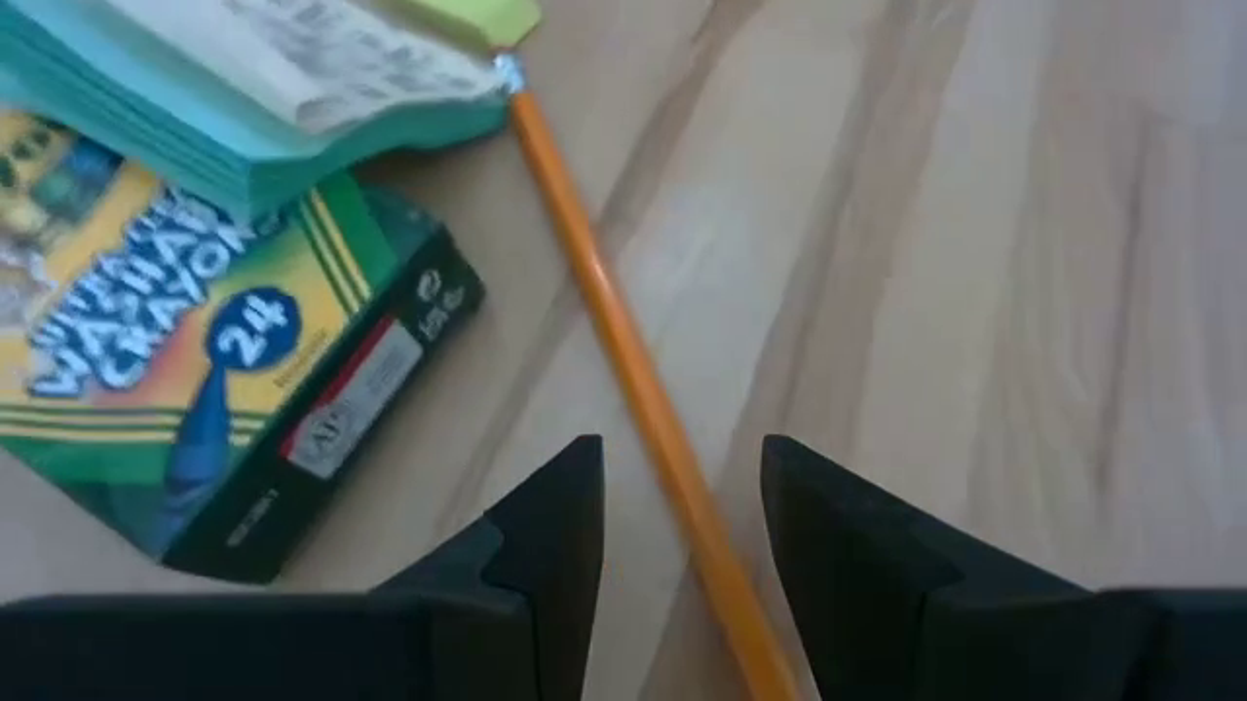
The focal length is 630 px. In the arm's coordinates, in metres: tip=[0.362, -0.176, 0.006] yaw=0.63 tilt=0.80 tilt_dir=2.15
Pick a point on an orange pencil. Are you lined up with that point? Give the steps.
Orange pencil: at (620, 351)
Where the gripper would land, going straight down: (677, 485)
Error right in the image ≈ -0.011 m
Error up in the image ≈ 0.029 m
Image right, in the arm's axes = (cos(yaw), sin(yaw)) = (cos(0.63), sin(0.63)) = (0.808, 0.589)
Image up, in the arm's axes = (-sin(yaw), cos(yaw)) = (-0.589, 0.808)
Move = error right * image right + error up * image up = -0.011 * (0.808, 0.589) + 0.029 * (-0.589, 0.808) = (-0.026, 0.017) m
Goal = tip + move = (0.362, -0.176) + (-0.026, 0.017) = (0.336, -0.159) m
Length of the move = sqrt((-0.026)^2 + 0.017^2) = 0.031 m
Lined up (within 0.02 m)? 0.031 >= 0.02, so no
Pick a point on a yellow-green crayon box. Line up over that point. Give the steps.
Yellow-green crayon box: at (225, 392)
Where the gripper would land, going straight down: (677, 485)
Error right in the image ≈ -0.077 m
Error up in the image ≈ 0.009 m
Image right, in the arm's axes = (cos(yaw), sin(yaw)) = (cos(0.63), sin(0.63)) = (0.808, 0.589)
Image up, in the arm's axes = (-sin(yaw), cos(yaw)) = (-0.589, 0.808)
Move = error right * image right + error up * image up = -0.077 * (0.808, 0.589) + 0.009 * (-0.589, 0.808) = (-0.068, -0.038) m
Goal = tip + move = (0.362, -0.176) + (-0.068, -0.038) = (0.294, -0.214) m
Length of the move = sqrt((-0.068)^2 + (-0.038)^2) = 0.078 m
Lined up to begin with (within 0.02 m)? 0.078 >= 0.02, so no
